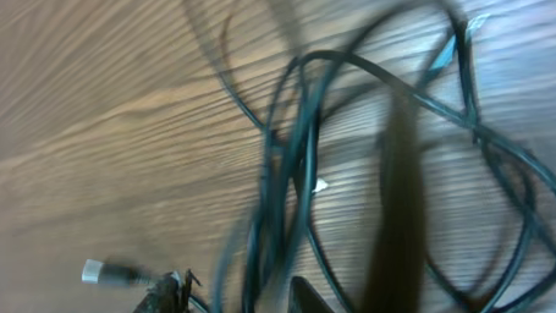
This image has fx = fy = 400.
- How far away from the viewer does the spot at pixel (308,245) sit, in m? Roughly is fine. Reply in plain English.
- From the lens, the spot at pixel (308,245) is about 0.25 m away.
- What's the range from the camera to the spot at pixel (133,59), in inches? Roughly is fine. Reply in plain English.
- Along the camera's viewing axis, the spot at pixel (133,59) is 12 in out.
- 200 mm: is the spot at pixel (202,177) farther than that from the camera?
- Yep
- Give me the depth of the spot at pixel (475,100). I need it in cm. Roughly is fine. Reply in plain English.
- From the lens, the spot at pixel (475,100) is about 21 cm away.
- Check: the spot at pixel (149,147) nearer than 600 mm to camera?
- Yep
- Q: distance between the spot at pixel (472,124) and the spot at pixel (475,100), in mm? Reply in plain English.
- The direct distance between the spot at pixel (472,124) and the spot at pixel (475,100) works out to 12 mm.
